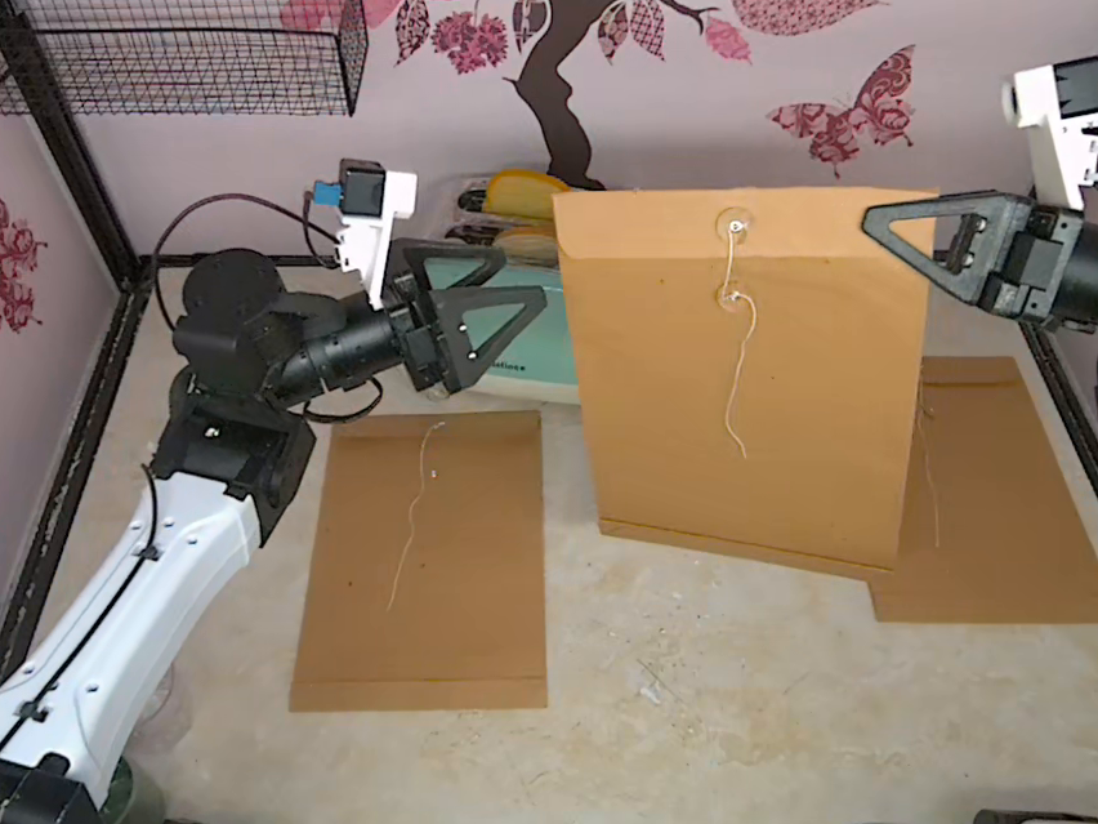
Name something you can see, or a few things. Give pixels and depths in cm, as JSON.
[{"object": "black wire basket", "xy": [267, 13], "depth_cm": 95.1}]
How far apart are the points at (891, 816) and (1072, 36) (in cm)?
84.4
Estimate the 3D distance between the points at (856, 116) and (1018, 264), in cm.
63.2
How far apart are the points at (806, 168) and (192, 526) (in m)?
0.902
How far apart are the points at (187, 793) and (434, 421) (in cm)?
43.5
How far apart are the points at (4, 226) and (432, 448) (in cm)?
51.7
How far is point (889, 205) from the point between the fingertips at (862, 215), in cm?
1.6
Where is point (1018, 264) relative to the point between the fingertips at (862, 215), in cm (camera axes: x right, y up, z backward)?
8.4, -3.1, 1.9
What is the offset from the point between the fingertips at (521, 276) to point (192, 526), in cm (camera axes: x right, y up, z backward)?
-18.3, -15.0, 13.6
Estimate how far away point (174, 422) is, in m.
0.595
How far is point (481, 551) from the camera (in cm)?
98.0
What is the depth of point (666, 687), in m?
0.884
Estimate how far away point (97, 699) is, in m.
0.442
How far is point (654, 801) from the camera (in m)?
0.818
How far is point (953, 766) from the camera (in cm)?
83.5
